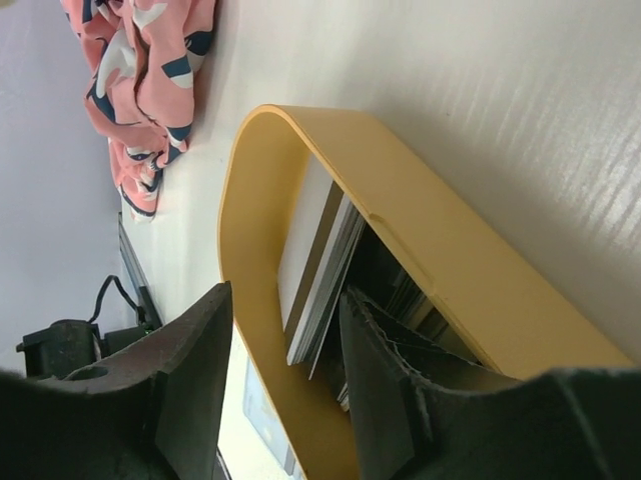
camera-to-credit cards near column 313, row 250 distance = 16.2 cm
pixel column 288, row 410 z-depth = 16.6 cm
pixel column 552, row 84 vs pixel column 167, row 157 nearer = Pixel column 552, row 84
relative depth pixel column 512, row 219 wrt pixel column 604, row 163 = 2.0 cm
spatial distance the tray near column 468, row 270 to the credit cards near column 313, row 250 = 6.9 cm
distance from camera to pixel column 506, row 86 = 12.0 cm
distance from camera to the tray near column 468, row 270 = 10.4 cm
